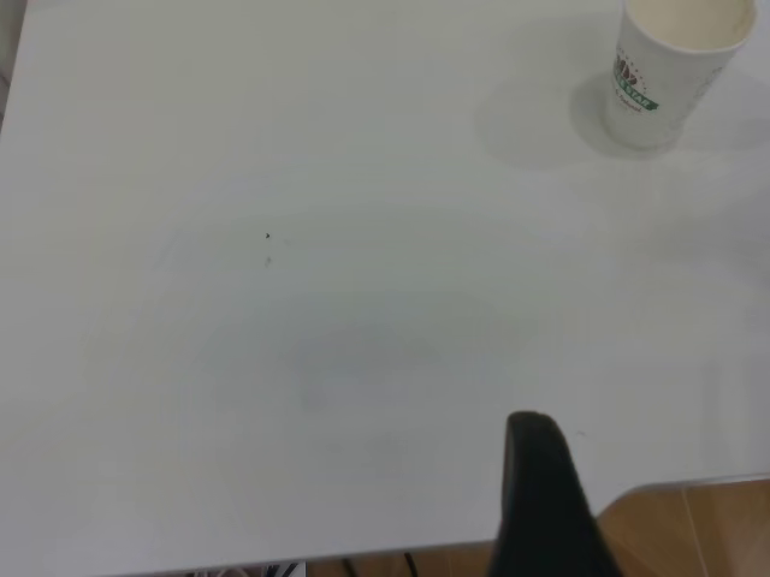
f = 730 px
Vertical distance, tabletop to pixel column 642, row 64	3.6 inches.
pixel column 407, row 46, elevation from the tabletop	0.0 inches.
